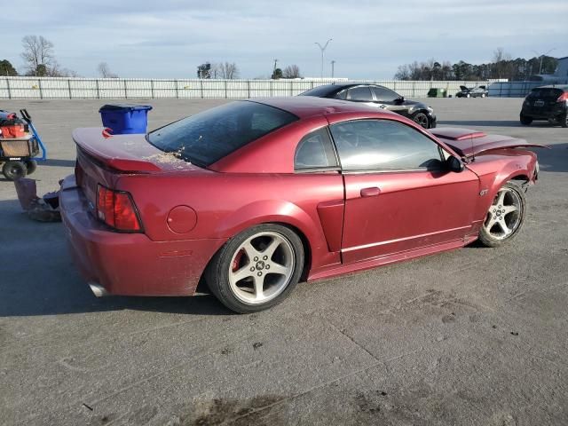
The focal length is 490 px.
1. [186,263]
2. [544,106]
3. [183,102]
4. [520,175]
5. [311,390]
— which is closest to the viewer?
[311,390]

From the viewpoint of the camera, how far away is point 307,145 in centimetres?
351

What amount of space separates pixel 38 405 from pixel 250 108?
2.60m

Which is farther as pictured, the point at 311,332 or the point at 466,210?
the point at 466,210

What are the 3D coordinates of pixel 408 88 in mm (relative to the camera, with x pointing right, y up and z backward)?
(12901, 12901, -50438)

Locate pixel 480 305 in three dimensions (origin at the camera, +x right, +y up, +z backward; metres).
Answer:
(1.46, -0.69, -3.63)

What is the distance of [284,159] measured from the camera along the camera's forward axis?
11.1 feet

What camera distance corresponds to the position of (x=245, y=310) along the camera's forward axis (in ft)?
11.0

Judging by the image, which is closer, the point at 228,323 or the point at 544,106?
the point at 228,323

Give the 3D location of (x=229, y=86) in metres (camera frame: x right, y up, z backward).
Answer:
(-4.77, 11.06, -42.62)

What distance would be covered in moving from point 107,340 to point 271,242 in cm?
121

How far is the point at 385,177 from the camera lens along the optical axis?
12.3ft

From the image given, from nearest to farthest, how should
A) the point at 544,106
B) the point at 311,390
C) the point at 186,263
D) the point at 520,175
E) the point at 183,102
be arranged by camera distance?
1. the point at 311,390
2. the point at 186,263
3. the point at 520,175
4. the point at 544,106
5. the point at 183,102

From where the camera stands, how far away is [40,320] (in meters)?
3.24

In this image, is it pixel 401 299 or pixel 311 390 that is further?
pixel 401 299

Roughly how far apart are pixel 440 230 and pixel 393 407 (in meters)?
2.00

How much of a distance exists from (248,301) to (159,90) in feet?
131

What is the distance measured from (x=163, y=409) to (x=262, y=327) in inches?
37.2

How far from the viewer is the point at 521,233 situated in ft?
17.3

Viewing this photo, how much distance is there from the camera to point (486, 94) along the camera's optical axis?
182 ft

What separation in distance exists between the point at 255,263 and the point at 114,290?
3.02 ft

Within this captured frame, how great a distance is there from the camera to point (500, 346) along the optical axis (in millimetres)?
3086

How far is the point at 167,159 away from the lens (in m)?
3.38
